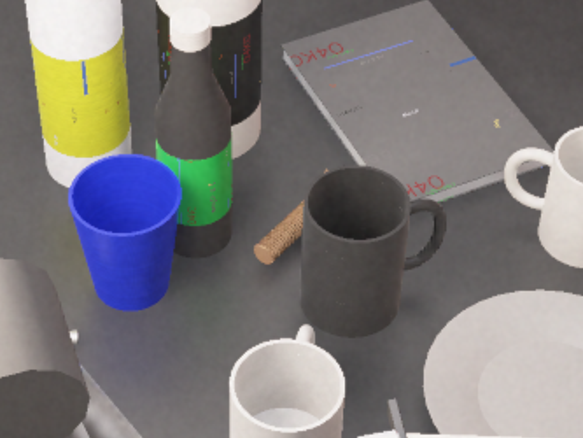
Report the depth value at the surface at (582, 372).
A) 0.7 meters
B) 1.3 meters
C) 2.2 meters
B
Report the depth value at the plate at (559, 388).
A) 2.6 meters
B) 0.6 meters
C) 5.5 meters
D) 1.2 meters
D
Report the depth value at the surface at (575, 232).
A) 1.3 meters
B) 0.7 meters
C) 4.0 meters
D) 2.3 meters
A
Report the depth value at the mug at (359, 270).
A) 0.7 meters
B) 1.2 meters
B
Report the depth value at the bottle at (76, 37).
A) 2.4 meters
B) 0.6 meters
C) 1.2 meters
C
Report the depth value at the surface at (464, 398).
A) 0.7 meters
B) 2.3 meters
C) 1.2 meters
C
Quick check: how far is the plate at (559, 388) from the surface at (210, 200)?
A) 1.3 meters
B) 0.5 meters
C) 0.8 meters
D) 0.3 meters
D
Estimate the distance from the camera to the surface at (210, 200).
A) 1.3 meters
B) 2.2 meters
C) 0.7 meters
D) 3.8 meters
A
